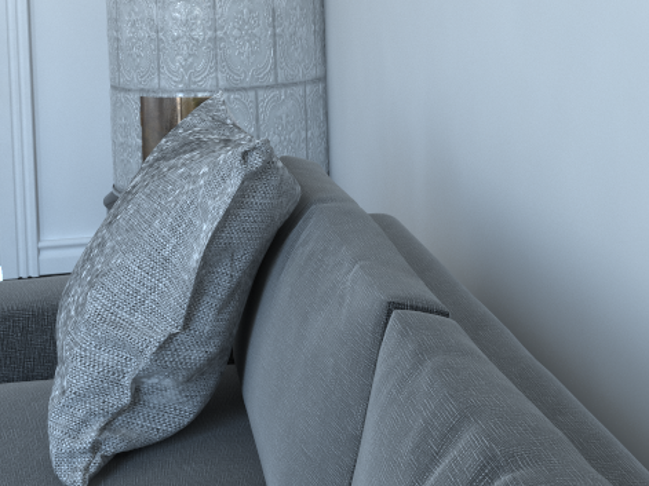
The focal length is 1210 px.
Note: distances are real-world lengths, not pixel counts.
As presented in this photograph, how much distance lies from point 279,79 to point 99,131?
0.89 m

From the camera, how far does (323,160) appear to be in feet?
12.7

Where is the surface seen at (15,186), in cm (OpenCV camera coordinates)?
(-105, -20, 425)

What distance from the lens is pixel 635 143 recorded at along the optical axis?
1468mm

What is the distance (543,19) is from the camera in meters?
1.75

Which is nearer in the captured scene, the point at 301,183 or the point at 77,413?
the point at 77,413

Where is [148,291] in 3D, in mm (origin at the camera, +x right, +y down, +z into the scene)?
(-244, 63, 1752)

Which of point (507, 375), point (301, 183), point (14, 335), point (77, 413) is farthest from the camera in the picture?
point (14, 335)

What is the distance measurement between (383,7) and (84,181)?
5.74ft

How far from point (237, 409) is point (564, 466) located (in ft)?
3.66

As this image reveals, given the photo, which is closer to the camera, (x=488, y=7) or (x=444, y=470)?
(x=444, y=470)

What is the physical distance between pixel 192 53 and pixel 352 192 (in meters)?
0.63

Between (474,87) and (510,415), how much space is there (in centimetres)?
123

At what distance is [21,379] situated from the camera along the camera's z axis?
7.30ft

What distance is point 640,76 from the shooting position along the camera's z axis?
143 centimetres

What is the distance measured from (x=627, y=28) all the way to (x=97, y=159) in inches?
121

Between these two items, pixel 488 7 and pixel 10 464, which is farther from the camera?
pixel 488 7

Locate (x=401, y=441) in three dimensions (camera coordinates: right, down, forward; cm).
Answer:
(7, 17, 109)

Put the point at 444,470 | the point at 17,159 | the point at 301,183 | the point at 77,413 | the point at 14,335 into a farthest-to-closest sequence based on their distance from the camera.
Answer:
the point at 17,159 → the point at 14,335 → the point at 301,183 → the point at 77,413 → the point at 444,470

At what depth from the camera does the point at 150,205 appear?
1.80 metres

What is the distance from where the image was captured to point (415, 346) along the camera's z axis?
118 centimetres

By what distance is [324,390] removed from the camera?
4.64 ft

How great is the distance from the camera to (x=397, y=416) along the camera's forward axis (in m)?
1.13
